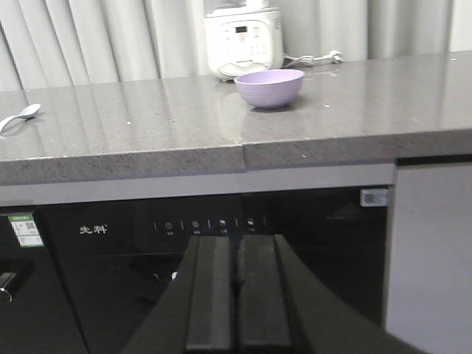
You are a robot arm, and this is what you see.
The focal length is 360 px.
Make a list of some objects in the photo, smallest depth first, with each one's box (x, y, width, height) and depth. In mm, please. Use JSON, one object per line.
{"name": "purple bowl", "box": [235, 69, 70, 40], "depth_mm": 651}
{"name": "black oven", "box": [38, 186, 350, 168], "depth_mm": 672}
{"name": "white spoon", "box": [0, 104, 41, 29], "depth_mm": 828}
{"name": "white rice cooker", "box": [205, 0, 78, 80], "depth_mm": 912}

